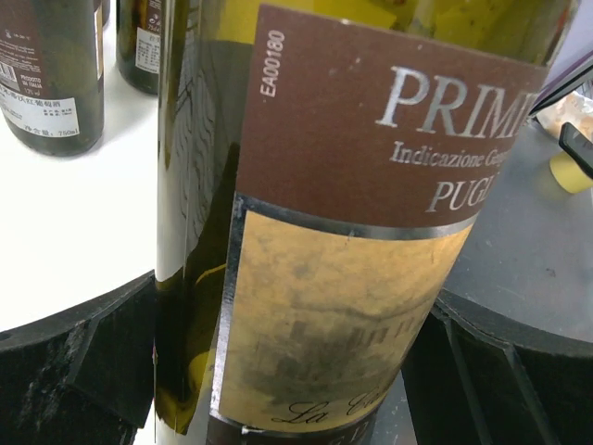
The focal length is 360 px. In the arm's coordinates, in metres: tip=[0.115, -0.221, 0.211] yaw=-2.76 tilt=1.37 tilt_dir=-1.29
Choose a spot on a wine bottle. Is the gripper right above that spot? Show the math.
Wine bottle: at (139, 16)
Going straight down, the gripper lands at: (283, 272)
Gap right in the picture ~ -0.097 m
Gap up in the picture ~ 0.251 m
Picture right, in the arm's axes = (cos(yaw), sin(yaw)) = (cos(-2.76), sin(-2.76)) = (-0.928, -0.372)
Picture up, in the arm's axes = (-sin(yaw), cos(yaw)) = (0.372, -0.928)
Move = gap right * picture right + gap up * picture up = -0.097 * (-0.928, -0.372) + 0.251 * (0.372, -0.928) = (0.183, -0.197) m
Target = tip + move = (0.115, -0.221) + (0.183, -0.197) = (0.298, -0.418) m
Distance to move = sqrt(0.183**2 + (-0.197)**2) = 0.269 m
Lined up (within 0.02 m)? 0.269 >= 0.02, so no
